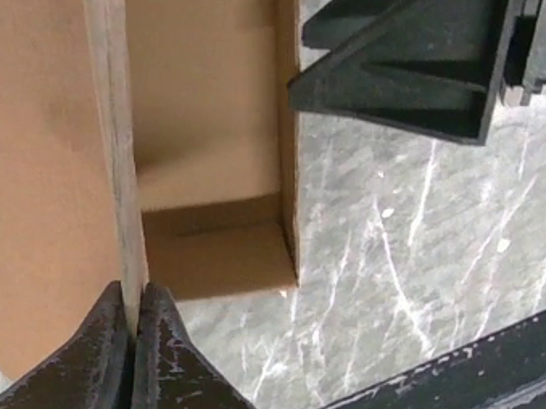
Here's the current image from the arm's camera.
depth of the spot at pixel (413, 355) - 54 centimetres
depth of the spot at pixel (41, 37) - 14 centimetres
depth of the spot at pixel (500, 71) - 28 centimetres
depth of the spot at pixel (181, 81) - 37 centimetres
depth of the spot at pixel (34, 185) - 16 centimetres
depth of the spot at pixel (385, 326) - 52 centimetres
